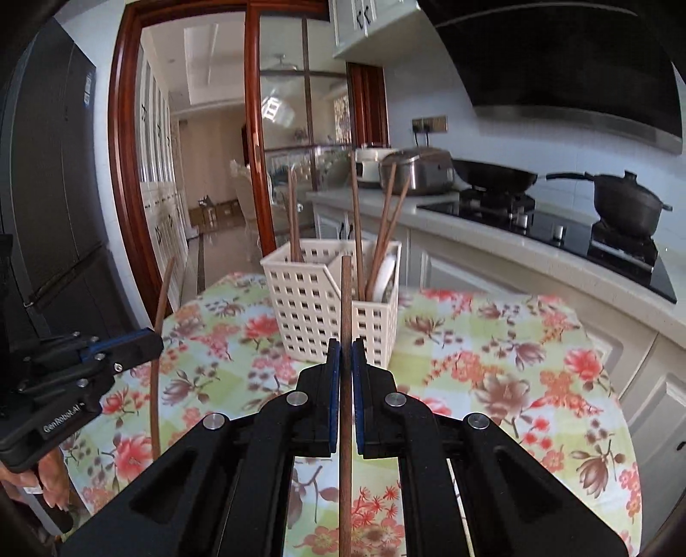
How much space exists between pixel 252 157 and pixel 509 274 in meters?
1.33

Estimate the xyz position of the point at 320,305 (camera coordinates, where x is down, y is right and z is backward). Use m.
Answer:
(0.024, -0.028, -0.296)

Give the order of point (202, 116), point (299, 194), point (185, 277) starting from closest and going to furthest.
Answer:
1. point (299, 194)
2. point (185, 277)
3. point (202, 116)

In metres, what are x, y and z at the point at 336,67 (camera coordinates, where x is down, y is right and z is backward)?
(-1.385, -0.055, -1.277)

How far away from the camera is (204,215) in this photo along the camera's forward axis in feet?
15.90

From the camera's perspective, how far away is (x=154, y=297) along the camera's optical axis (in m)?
1.20

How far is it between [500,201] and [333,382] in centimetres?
81.6

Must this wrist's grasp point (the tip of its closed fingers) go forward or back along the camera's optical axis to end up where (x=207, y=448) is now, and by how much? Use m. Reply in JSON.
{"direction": "back", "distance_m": 0.075}

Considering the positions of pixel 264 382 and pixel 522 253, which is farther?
pixel 522 253

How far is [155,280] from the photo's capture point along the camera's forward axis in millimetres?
1209

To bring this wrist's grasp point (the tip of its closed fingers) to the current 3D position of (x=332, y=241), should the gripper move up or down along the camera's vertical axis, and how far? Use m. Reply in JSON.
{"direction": "up", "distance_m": 0.092}

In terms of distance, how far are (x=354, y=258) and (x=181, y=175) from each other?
544.6 cm

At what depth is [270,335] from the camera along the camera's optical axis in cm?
41.3

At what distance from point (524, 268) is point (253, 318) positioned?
0.55m

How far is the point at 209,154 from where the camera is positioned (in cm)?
467.0

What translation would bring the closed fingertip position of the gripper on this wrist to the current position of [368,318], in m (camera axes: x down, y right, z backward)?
(0.001, 0.024, -0.153)

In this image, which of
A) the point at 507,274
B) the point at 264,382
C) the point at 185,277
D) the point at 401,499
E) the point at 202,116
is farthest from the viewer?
the point at 202,116

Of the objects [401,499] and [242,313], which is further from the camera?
[242,313]

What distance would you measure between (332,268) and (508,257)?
0.41 meters

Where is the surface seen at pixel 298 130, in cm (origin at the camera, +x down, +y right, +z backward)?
(-91.1, -27.7, -136.9)

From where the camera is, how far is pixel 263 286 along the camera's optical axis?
1.893ft

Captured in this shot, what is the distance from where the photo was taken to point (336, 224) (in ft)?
3.97

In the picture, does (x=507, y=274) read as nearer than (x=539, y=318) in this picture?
No

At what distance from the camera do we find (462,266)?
65.5 cm

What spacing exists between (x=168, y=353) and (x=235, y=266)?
2.55m

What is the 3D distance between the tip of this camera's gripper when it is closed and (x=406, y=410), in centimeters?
5.7

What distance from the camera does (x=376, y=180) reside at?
129.4 centimetres
